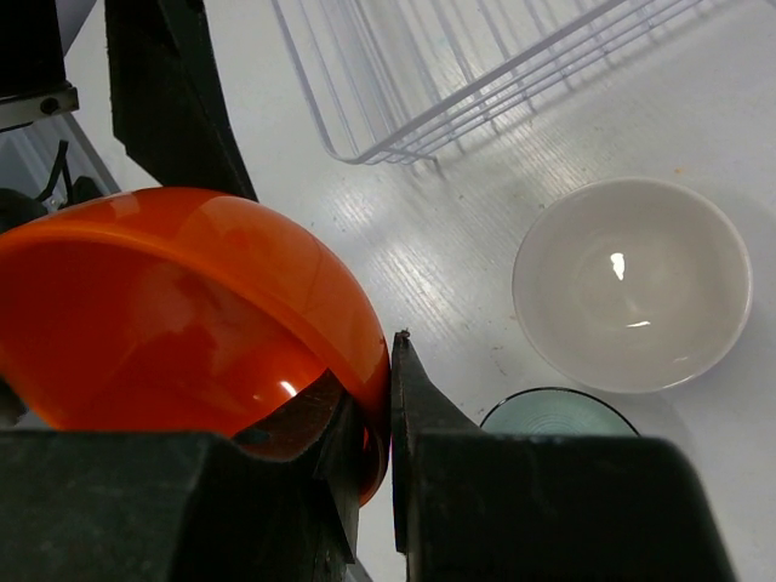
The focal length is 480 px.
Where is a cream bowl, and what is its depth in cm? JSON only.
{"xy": [631, 285], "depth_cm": 32.9}
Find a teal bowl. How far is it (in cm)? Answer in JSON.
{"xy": [560, 412], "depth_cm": 31.6}
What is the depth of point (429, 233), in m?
0.40
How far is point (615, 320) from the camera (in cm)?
33.1
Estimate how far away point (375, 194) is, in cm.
41.7
